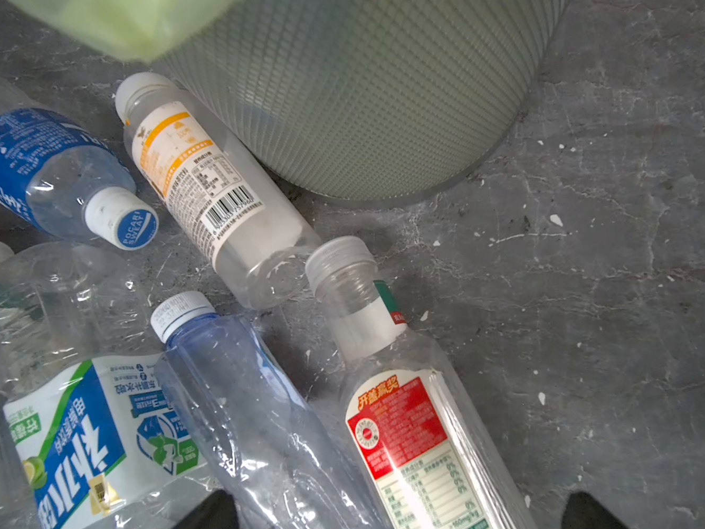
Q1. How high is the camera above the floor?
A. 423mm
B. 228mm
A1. B.

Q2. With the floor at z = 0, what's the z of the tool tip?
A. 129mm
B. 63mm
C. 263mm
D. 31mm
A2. A.

